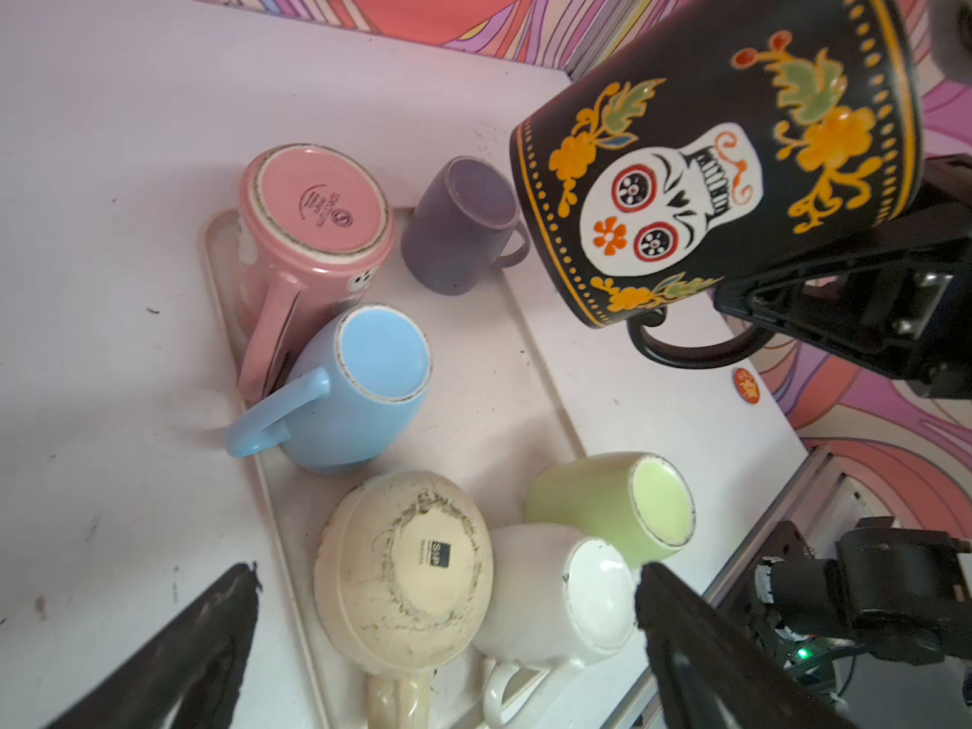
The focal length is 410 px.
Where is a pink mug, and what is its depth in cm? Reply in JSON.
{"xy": [316, 241], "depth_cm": 21.6}
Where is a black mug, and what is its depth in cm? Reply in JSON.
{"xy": [732, 145], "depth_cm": 13.0}
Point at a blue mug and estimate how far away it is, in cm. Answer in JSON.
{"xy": [348, 401], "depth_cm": 20.8}
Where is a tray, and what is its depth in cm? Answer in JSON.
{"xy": [489, 431], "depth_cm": 35.6}
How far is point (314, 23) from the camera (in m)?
0.513
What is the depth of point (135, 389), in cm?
25.6
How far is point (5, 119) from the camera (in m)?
0.285
